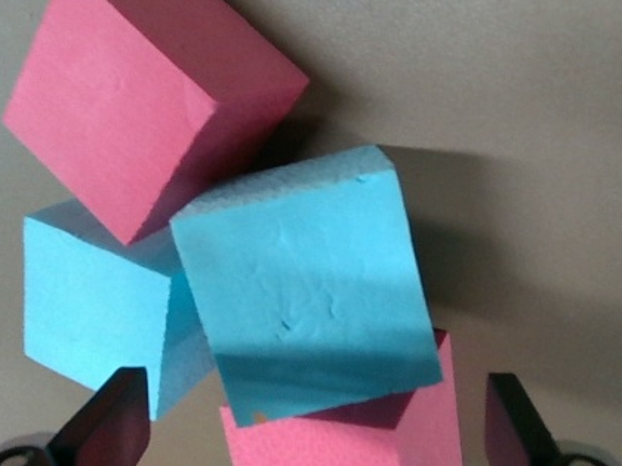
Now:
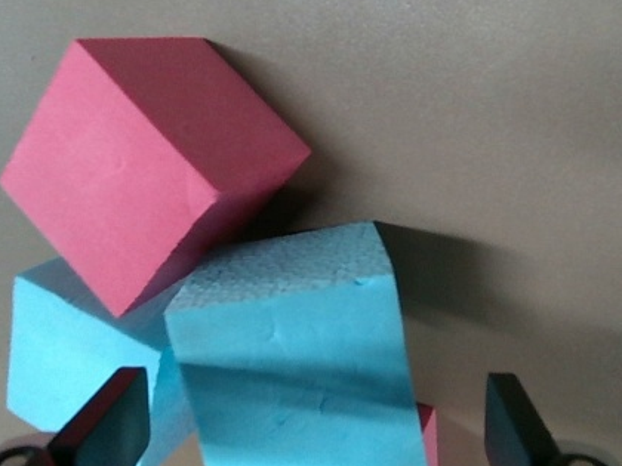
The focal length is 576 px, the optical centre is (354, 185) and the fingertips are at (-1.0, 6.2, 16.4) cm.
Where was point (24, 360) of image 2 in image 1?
[39, 302]
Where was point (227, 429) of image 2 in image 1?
[239, 336]
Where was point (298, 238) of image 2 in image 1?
[301, 164]
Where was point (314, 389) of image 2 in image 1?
[322, 291]
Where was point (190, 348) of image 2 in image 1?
[197, 256]
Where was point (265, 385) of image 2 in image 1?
[274, 289]
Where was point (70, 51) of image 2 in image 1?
out of view
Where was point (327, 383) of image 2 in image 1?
[334, 283]
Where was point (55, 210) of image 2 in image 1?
[59, 142]
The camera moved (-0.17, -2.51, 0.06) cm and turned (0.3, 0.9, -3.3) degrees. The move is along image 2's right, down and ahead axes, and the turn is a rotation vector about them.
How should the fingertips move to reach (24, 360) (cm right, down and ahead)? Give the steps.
In image 1: (39, 302)
Lens distortion: small
Without the rotation = (39, 302) rotated by (-0.3, -0.9, 3.3) degrees = (20, 287)
Shift in y = 287 − 360 = -73 px
Pixels from centre = 287 − 185 = 102 px
Depth = (focal length × move down − pixels from centre × move ahead) / shift = (576 × (-2.51) − 102 × 0.06) / (-73) = (-1445.76 − 6.12) / (-73) = -1451.88 / (-73) = 19.9 cm
Right of the camera ≈ -11.5 cm
Down from the camera ≈ 6.2 cm
From the fingertips = (right, down, depth) − fingertips = (-11.5, 6.2, 19.9) − (-1.0, 6.2, 16.4) = (-10.5, 0.0, 3.5) cm
Between the fingers? no
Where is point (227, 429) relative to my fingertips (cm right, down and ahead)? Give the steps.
In image 1: (239, 336)
Lens distortion: small
Without the rotation = (239, 336) rotated by (-0.3, -0.9, 3.3) degrees = (221, 333)
Shift in y = 333 − 429 = -96 px
Pixels from centre = 333 − 185 = 148 px
Depth = (focal length × move down − pixels from centre × move ahead) / shift = (576 × (-2.51) − 148 × 0.06) / (-96) = (-1445.76 − 8.88) / (-96) = -1454.64 / (-96) = 15.2 cm
Right of the camera = (x − centre x) × depth / focal length = (227 − 354) × 15.2 / 576 = -3.4 cm
Down from the camera = (y − centre y) × depth / focal length = (429 − 185) × 15.2 / 576 = 6.4 cm
From the fingertips = (right, down, depth) − fingertips = (-3.4, 6.4, 15.2) − (-1.0, 6.2, 16.4) = (-2.4, 0.2, -1.2) cm
Between the fingers? maybe
